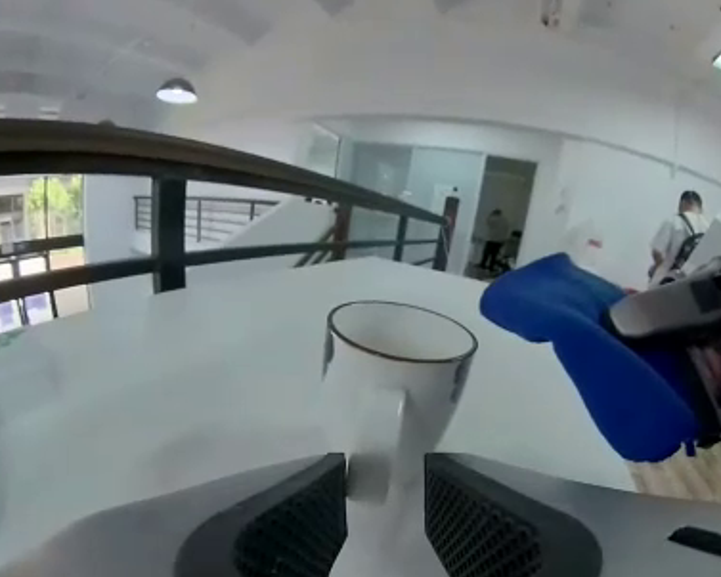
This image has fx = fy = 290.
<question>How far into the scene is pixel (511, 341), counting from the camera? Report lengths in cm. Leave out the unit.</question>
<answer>46.3</answer>
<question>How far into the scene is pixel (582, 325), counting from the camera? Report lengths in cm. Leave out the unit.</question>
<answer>12.4</answer>
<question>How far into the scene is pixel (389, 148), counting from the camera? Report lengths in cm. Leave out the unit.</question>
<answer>495.3</answer>
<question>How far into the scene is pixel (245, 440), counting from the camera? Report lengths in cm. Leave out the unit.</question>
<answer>18.6</answer>
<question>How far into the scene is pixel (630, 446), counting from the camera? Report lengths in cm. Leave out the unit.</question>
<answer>9.4</answer>
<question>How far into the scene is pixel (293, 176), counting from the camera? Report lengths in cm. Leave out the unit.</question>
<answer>82.9</answer>
